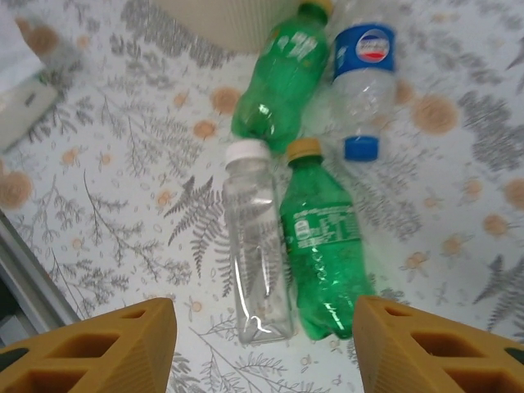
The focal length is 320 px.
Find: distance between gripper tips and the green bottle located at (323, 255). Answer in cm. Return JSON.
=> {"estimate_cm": 14.9}
